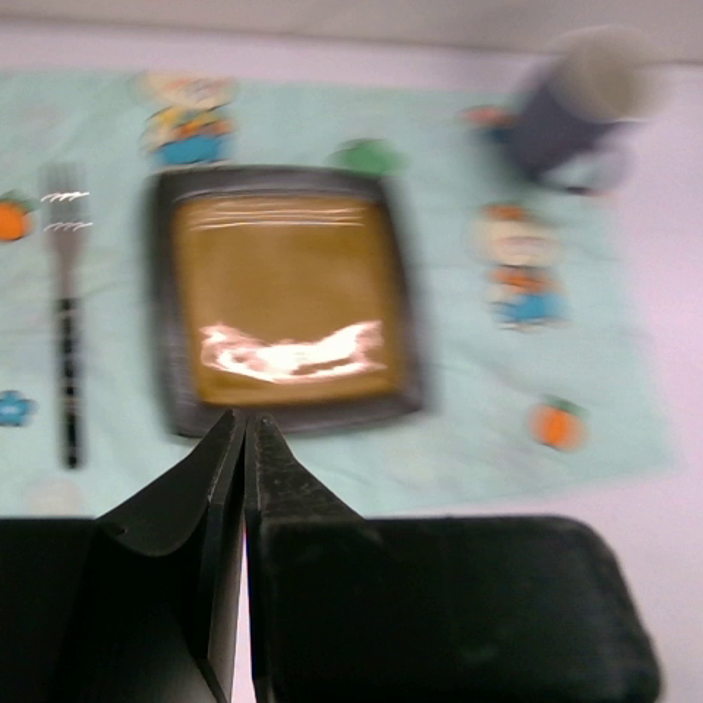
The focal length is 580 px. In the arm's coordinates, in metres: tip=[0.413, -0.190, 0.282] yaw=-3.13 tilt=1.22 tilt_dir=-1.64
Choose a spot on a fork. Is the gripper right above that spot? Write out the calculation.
Fork: pixel (65, 322)
Where the gripper would land: (173, 500)
Offset right in the picture ~ -0.083 m
Offset up in the picture ~ 0.120 m
Picture right, in the arm's axes = (cos(yaw), sin(yaw)) = (cos(-3.13), sin(-3.13)) = (-1.000, -0.012)
Picture up, in the arm's axes = (-sin(yaw), cos(yaw)) = (0.012, -1.000)
Move = offset right * picture right + offset up * picture up = -0.083 * (-1.000, -0.012) + 0.120 * (0.012, -1.000) = (0.084, -0.119) m
New position = tip + move = (0.413, -0.190) + (0.084, -0.119) = (0.497, -0.309) m
Length of the move = sqrt(0.084**2 + (-0.119)**2) = 0.146 m
Lined up (within 0.02 m)? 0.146 >= 0.02, so no
